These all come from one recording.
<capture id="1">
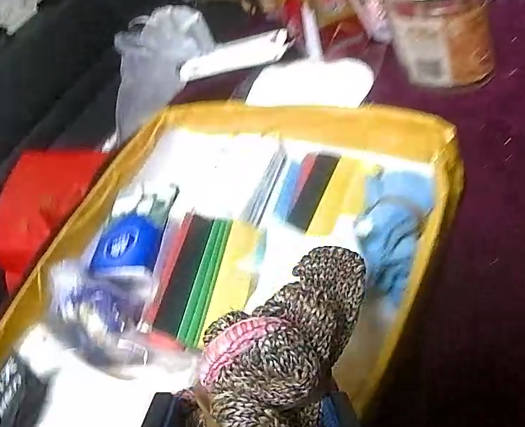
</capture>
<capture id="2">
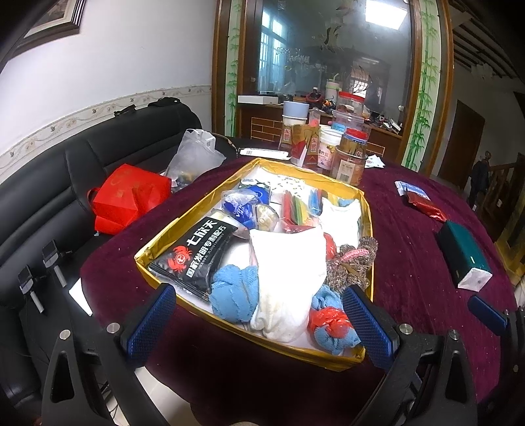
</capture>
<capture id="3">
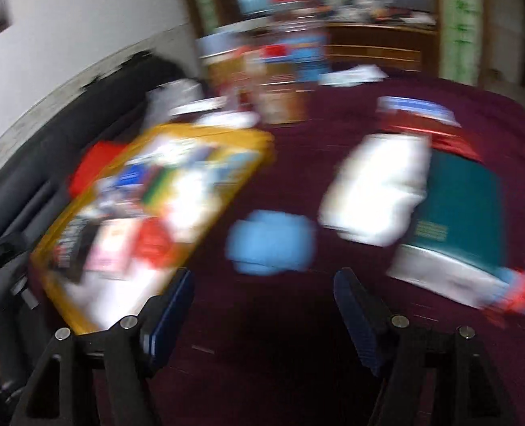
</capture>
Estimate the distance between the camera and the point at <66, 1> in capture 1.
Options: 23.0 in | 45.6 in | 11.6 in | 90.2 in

45.6 in

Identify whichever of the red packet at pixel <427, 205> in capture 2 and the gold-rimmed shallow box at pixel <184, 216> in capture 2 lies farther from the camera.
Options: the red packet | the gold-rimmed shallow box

the red packet

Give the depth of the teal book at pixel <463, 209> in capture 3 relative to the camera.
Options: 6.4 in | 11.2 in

6.4 in

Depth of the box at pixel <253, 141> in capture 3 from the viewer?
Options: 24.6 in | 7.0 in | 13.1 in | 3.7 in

13.1 in

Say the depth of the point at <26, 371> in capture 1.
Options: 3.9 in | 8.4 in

8.4 in

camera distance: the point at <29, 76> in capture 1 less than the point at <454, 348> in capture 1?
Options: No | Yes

No

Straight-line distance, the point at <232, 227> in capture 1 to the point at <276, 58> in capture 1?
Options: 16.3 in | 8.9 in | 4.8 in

8.9 in

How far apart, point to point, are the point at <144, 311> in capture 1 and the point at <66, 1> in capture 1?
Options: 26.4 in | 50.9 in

50.9 in

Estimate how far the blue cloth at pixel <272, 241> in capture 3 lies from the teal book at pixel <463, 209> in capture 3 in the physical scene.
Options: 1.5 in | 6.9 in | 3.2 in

6.9 in

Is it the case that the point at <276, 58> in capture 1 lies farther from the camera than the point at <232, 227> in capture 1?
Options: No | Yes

Yes

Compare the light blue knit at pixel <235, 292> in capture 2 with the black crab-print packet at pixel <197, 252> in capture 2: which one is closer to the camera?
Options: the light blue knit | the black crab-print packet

the light blue knit

